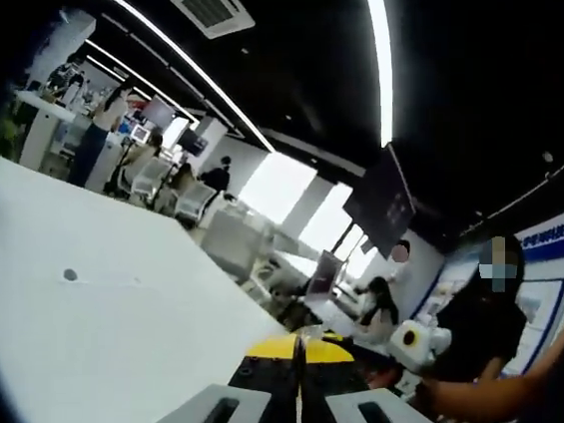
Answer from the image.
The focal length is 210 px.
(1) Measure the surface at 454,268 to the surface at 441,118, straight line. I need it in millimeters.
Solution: around 2697 millimeters
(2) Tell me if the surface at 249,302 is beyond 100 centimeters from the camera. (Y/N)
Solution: N
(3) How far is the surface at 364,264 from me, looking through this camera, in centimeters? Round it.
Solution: around 413 centimeters
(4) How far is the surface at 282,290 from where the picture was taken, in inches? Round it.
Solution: around 89 inches
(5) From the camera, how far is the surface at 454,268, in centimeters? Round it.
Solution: around 275 centimeters
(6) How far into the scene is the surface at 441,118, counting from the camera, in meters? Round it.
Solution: around 1.65 meters
